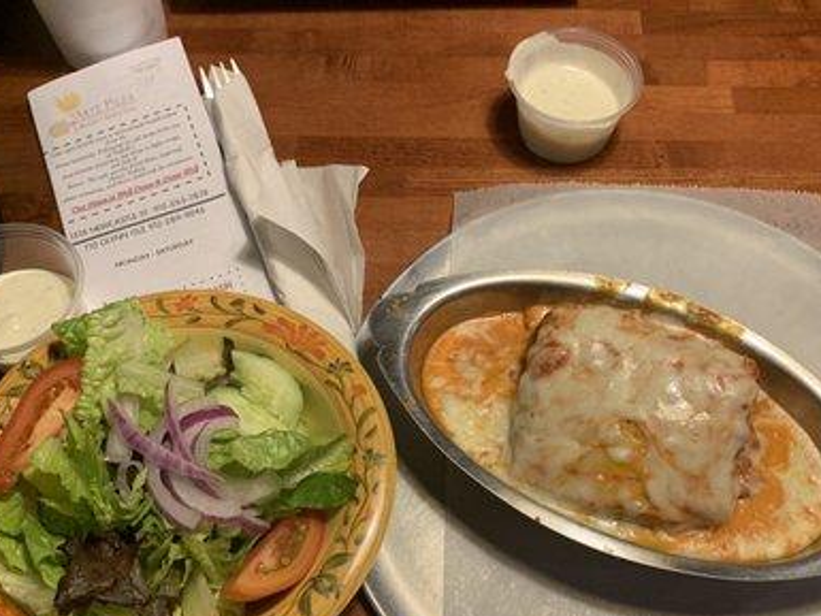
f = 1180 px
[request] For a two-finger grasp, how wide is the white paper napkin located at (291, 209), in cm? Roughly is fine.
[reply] 7
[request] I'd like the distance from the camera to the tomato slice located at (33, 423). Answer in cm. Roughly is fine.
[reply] 54
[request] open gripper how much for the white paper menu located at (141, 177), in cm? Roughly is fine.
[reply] 10
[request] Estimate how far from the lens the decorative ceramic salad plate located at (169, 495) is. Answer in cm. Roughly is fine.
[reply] 53
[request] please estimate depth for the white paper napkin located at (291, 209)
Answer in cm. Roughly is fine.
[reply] 66
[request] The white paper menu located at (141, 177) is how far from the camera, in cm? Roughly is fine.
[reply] 70
